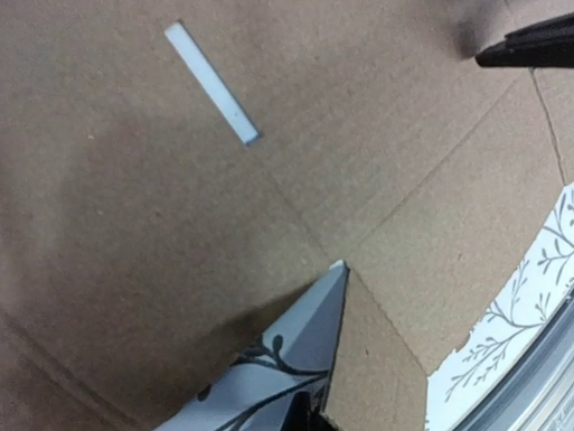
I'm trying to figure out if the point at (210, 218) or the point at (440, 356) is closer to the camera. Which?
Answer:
The point at (210, 218)
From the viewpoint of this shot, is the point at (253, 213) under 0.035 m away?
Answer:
No
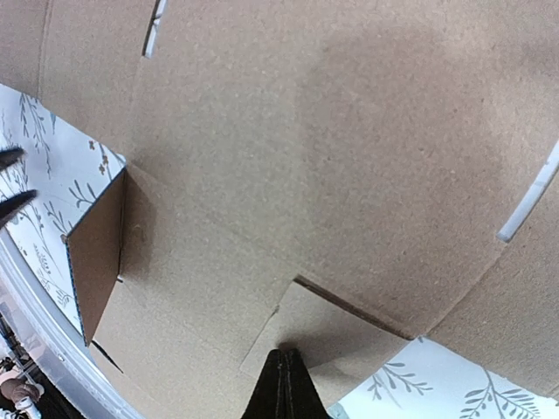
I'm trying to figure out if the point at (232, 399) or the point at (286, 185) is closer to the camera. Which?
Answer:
The point at (286, 185)
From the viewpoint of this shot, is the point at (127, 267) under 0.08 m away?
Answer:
No
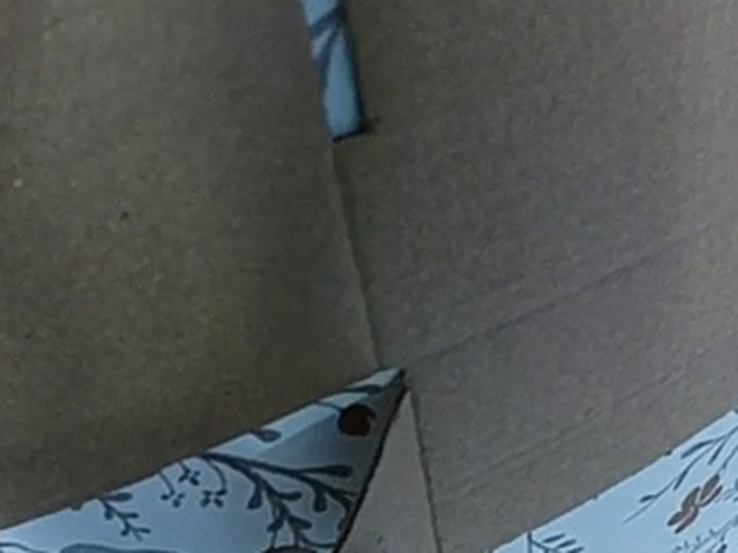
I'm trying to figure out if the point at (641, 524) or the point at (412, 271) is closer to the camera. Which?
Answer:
The point at (412, 271)
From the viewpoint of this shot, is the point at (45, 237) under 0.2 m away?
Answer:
Yes
